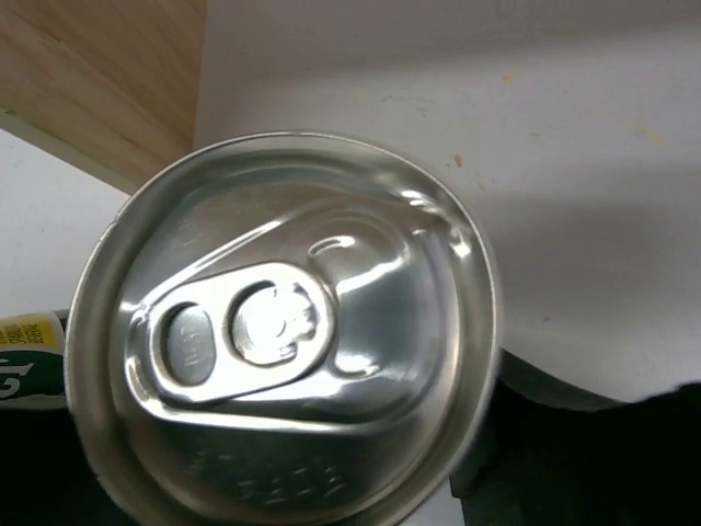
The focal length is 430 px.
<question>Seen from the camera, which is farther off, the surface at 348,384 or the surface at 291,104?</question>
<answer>the surface at 291,104</answer>
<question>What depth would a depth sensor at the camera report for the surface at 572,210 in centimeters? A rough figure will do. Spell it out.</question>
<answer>nineteen centimetres</answer>
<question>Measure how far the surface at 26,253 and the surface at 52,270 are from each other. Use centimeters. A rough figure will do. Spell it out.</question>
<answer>two centimetres</answer>
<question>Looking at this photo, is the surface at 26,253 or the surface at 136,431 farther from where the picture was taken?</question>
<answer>the surface at 26,253</answer>
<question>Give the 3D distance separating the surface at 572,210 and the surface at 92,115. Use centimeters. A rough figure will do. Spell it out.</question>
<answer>twenty centimetres</answer>
